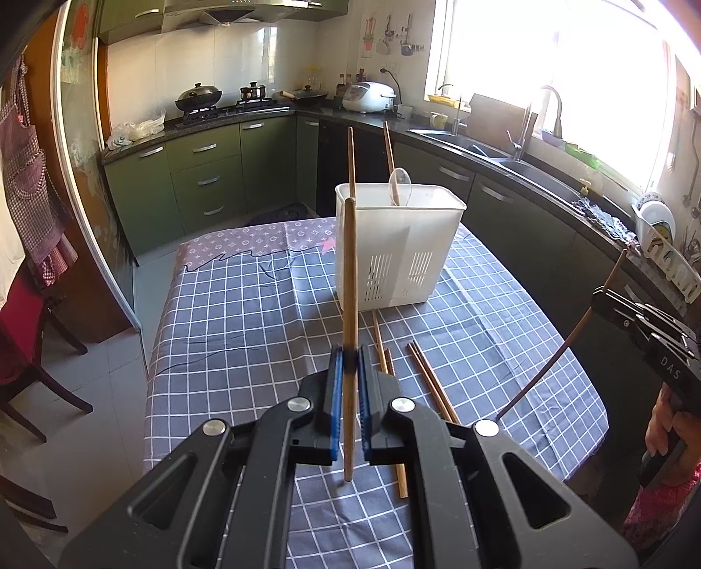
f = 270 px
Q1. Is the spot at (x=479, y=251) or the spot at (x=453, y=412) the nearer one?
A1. The spot at (x=453, y=412)

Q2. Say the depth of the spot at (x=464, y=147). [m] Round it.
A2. ~1.08 metres

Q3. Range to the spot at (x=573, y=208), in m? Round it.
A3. ~0.60 metres

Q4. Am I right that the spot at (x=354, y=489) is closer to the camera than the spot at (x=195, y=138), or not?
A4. Yes

